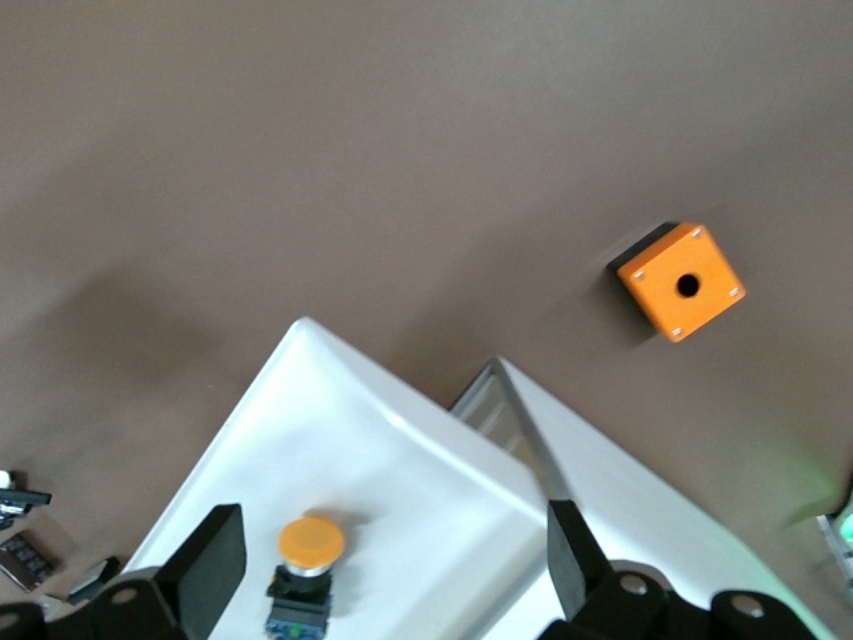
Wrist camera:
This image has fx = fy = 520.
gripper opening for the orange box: 0.079 meters
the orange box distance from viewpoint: 0.439 meters
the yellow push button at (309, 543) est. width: 0.037 meters
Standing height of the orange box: 0.064 meters
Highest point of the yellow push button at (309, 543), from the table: 0.255 meters
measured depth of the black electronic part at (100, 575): 0.578 meters
